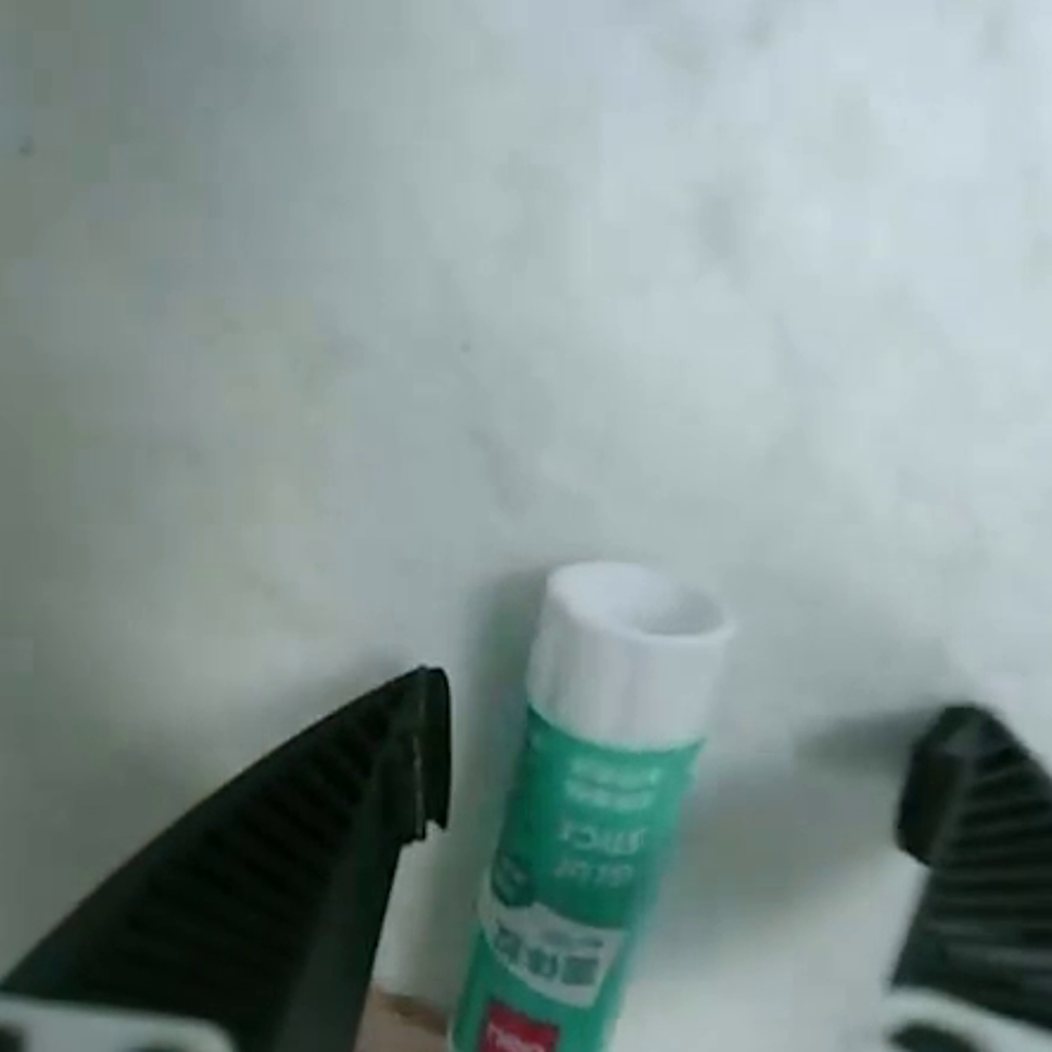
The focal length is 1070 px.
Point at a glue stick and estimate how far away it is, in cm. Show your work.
Position in the image: (599, 822)
Opposite edges: (498, 839), (660, 875)
Apparent size = √((660 − 498)² + (875 − 839)²) = 166 px
Physical size ≈ 2.1 cm
Depth = focal length × physical size ÷ apparent size = 1070 × 2.1 ÷ 166 = 13.5 cm
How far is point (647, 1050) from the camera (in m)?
0.167
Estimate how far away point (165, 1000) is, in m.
0.085
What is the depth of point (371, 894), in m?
0.114
